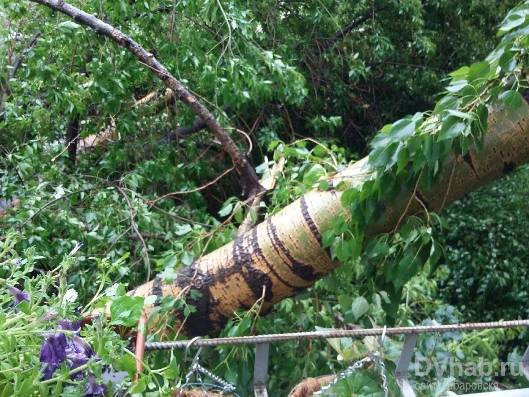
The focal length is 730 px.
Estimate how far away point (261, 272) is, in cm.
167.4
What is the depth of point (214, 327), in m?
1.771
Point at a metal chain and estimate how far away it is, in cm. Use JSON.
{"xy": [214, 378], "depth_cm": 132.6}
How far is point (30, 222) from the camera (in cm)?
191.0
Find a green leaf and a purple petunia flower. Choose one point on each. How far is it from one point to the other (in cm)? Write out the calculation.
Green leaf: at (126, 310), depth ≈ 106.3 cm
Purple petunia flower: at (64, 350), depth ≈ 102.3 cm
Difference across the image ≈ 9.3 cm
Depth difference = 106.3 - 102.3 = 4.0 cm
Straight-line distance = √(difference across the image² + depth difference²) = √(9.3² + 4.0²) = 10.1 cm
